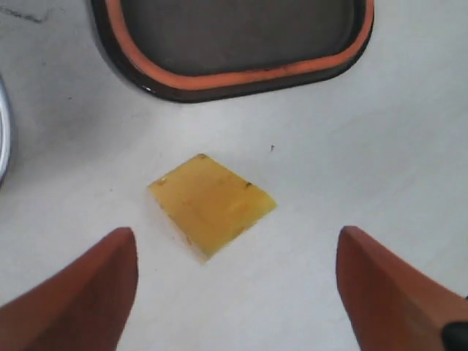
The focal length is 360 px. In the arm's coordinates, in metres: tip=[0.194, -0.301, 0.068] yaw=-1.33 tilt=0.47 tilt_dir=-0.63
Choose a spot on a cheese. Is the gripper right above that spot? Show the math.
Cheese: pixel (211, 207)
Going straight down, the gripper lands at: (231, 249)
Offset right in the picture ≈ -0.001 m
Offset up in the picture ≈ 0.012 m
Picture right, in the arm's axes = (cos(yaw), sin(yaw)) = (cos(-1.33), sin(-1.33)) = (0.238, -0.971)
Picture up, in the arm's axes = (-sin(yaw), cos(yaw)) = (0.971, 0.238)
Move = offset right * picture right + offset up * picture up = -0.001 * (0.238, -0.971) + 0.012 * (0.971, 0.238) = (0.011, 0.004) m
Target = tip + move = (0.194, -0.301) + (0.011, 0.004) = (0.205, -0.297) m
Length of the move = sqrt(0.011^2 + 0.004^2) = 0.012 m
Lined up (within 0.02 m)? 0.012 < 0.02, so yes
